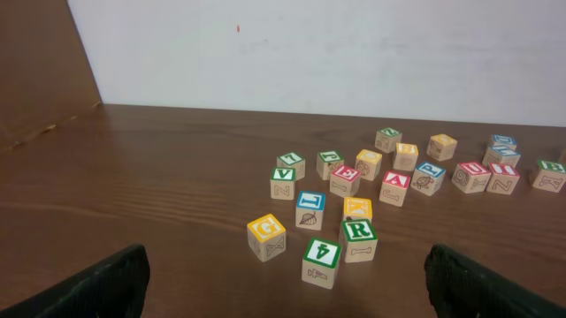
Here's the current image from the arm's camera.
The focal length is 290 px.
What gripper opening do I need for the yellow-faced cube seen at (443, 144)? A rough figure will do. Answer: 0.04m
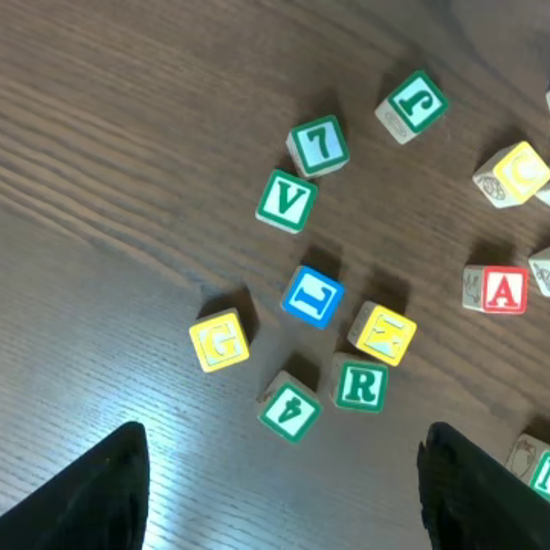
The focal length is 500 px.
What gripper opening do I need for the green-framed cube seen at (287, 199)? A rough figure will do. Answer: 0.03m
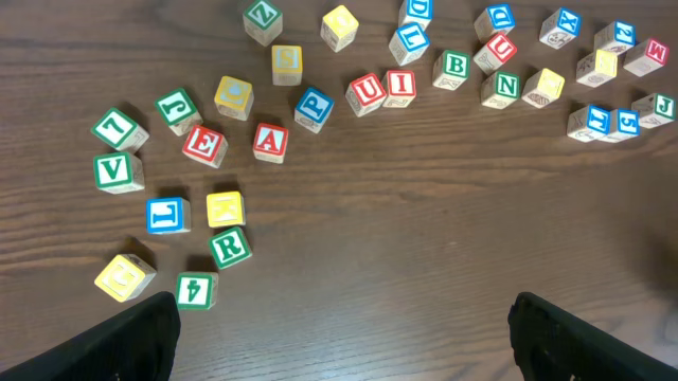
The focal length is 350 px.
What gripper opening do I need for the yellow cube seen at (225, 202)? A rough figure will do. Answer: 0.03m
